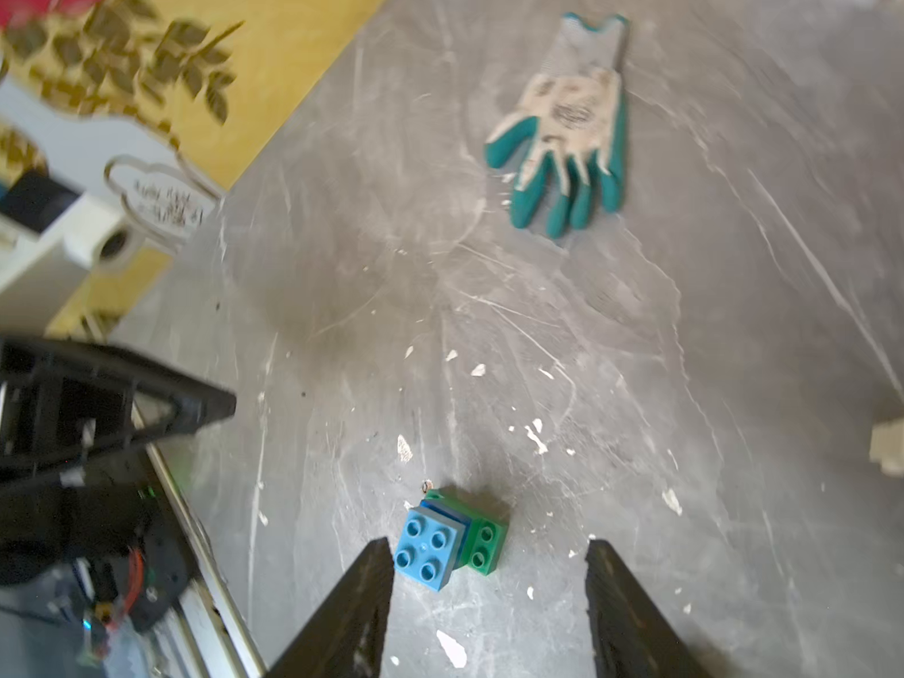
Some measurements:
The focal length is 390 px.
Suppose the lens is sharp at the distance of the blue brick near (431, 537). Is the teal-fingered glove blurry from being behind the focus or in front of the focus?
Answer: behind the focus
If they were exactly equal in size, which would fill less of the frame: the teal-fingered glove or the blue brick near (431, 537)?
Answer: the teal-fingered glove
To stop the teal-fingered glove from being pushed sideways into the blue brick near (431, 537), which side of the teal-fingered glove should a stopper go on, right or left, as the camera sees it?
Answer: left
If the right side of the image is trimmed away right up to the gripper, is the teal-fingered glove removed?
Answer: yes
